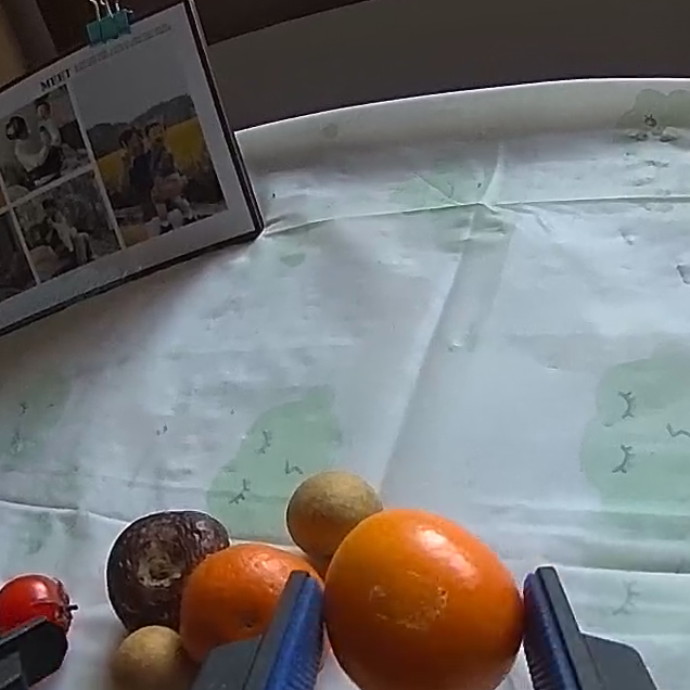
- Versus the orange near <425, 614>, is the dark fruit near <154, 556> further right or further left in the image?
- left
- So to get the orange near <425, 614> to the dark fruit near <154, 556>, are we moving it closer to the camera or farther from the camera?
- farther
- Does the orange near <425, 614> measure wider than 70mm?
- nope
